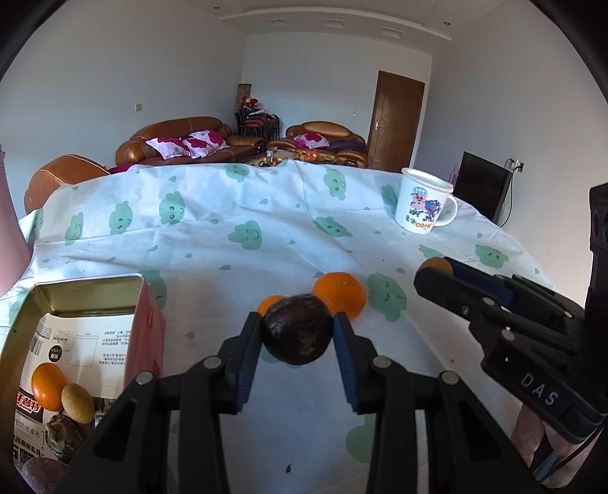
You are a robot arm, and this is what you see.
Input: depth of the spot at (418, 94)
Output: Approximately 298.7 cm.
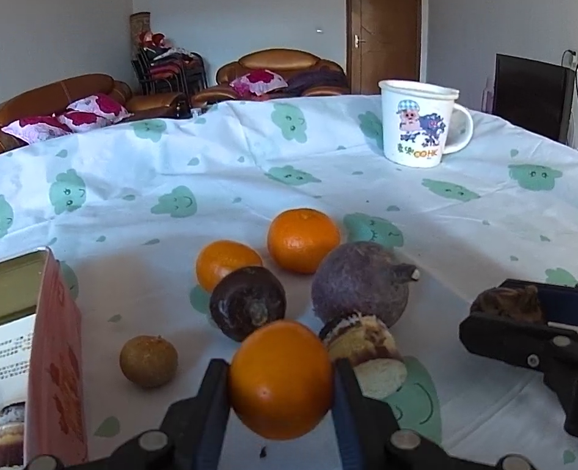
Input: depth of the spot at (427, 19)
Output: Approximately 369.1 cm.
